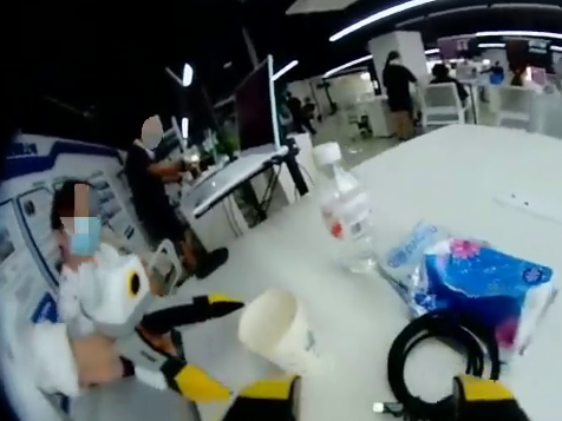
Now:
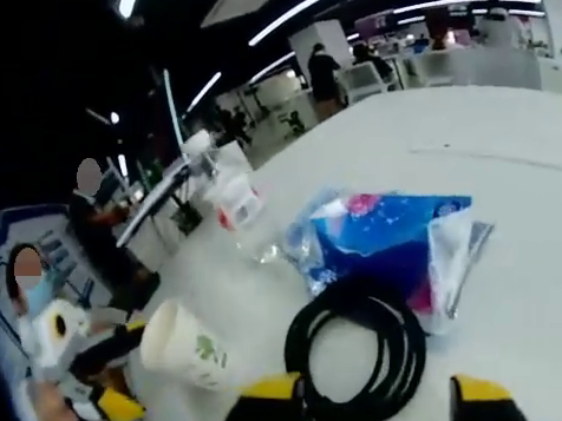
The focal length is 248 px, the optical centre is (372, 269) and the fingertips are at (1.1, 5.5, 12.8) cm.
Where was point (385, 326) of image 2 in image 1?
[474, 352]
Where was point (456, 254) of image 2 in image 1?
[536, 311]
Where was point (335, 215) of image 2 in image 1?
[441, 253]
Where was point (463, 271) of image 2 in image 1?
[535, 322]
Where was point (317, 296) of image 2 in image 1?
[418, 318]
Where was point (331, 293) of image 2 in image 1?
[430, 317]
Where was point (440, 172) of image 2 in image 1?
[520, 230]
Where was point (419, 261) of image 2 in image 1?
[510, 311]
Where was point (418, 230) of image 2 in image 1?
[515, 290]
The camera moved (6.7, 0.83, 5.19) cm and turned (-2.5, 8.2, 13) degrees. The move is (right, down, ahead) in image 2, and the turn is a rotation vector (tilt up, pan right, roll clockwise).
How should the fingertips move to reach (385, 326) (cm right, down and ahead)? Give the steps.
Same point in image 1: (474, 352)
Lens distortion: too large to triangulate
Depth by eye ≈ 17.4 cm
Right of the camera = (x - centre x) · depth / focal length = (385 - 372) · 17.4 / 248 = 0.9 cm
Down from the camera = (y - centre y) · depth / focal length = (326 - 269) · 17.4 / 248 = 4.0 cm
From the fingertips = (right, down, depth) - fingertips = (0.9, 4.0, 17.4) - (1.1, 5.5, 12.8) = (-0.2, -1.5, 4.6) cm
If I closed now, would that point be between the fingertips? no
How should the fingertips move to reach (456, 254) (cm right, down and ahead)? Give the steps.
Same point in image 1: (536, 311)
Lens distortion: too large to triangulate
Depth by eye ≈ 15.1 cm
Right of the camera ≈ 5.3 cm
Down from the camera ≈ -1.0 cm
From the fingertips = (right, down, depth) - fingertips = (5.3, -1.0, 15.1) - (1.1, 5.5, 12.8) = (4.2, -6.5, 2.3) cm
If I closed now, would that point be between the fingertips? no
